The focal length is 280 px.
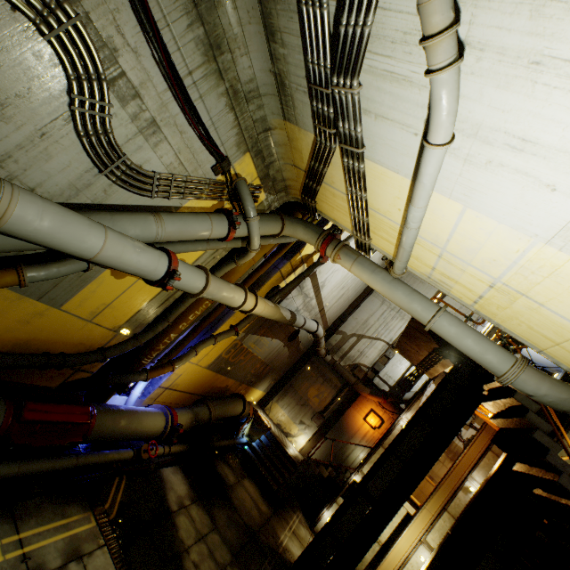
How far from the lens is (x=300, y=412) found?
1620cm

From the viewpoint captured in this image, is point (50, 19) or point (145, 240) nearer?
point (50, 19)

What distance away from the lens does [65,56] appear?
124 inches

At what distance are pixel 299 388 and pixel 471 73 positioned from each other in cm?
1630

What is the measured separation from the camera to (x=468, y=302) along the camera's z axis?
517cm

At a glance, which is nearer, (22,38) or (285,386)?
(22,38)

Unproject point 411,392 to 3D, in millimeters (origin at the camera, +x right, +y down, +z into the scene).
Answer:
(6725, 5687, 15102)

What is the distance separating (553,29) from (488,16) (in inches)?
19.1

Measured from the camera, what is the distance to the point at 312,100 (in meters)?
4.24

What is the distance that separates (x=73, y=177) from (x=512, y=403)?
1044 centimetres

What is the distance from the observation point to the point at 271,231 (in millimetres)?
6539

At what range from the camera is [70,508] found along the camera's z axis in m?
4.62

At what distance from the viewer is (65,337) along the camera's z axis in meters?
5.30

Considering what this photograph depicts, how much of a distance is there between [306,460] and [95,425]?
10877 mm

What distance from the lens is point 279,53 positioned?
423 centimetres

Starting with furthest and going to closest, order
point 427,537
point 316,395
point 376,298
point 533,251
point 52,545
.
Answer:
point 376,298 → point 316,395 → point 427,537 → point 52,545 → point 533,251

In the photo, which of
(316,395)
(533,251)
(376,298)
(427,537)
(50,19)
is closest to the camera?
(50,19)

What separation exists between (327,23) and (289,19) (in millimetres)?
744

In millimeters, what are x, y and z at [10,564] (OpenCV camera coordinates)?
(-3374, 3429, 3500)

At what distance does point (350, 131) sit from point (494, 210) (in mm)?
2160

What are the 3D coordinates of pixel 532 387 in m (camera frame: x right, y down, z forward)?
(4.17, 1.74, 4.81)

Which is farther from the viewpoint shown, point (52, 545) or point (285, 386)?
point (285, 386)

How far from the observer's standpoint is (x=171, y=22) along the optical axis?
3.67 metres
